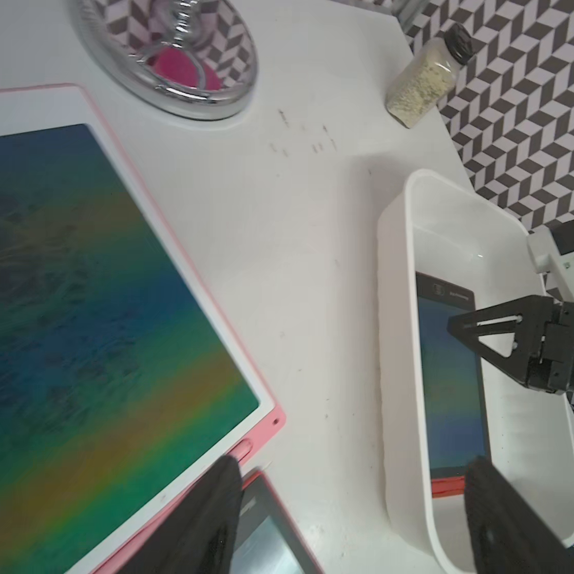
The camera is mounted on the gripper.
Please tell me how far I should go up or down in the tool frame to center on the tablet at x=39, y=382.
Down 49 mm.

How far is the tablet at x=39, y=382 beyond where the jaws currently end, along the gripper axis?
91 mm.

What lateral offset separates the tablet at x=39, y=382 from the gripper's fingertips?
Left 169 mm.

